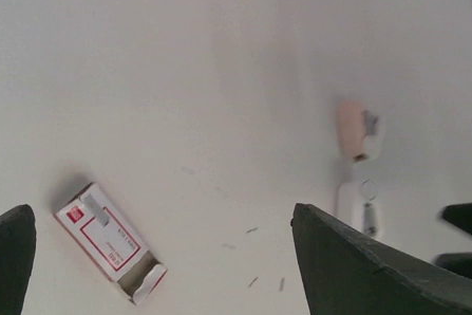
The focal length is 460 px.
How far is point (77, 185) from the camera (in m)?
0.35
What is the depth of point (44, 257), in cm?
32.9
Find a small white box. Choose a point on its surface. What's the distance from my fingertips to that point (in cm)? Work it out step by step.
Where the fingertips would meet: pixel (164, 214), depth ≈ 14.9 cm
Small white box: pixel (90, 216), depth ≈ 34.1 cm
Forward = object depth - fingertip depth = 34.1 - 14.9 = 19.2 cm
Right of the fingertips ≈ -5.8 cm
Down from the fingertips ≈ 2.4 cm
Total distance = √(forward² + right² + down²) = √(19.2² + (-5.8)² + 2.4²) = 20.2 cm
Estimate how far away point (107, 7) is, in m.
0.40
